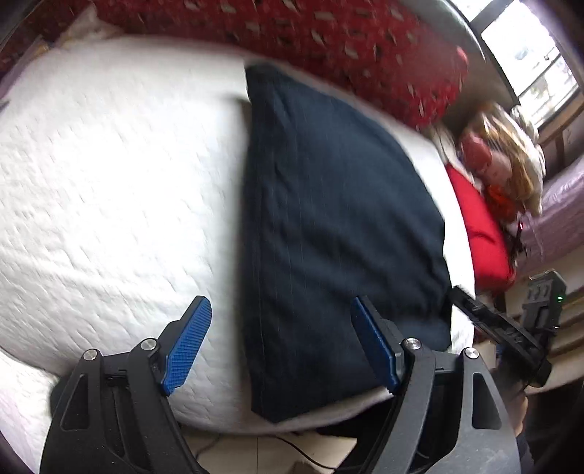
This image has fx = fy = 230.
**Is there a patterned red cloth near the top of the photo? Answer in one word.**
Yes

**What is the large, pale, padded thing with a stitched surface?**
A mattress or quilted bed cover.

**Depth reading at the dark navy pinstriped garment at column 339, row 219? Roughly is fine.**
17 centimeters

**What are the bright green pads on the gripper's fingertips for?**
The pads are blue, not green.

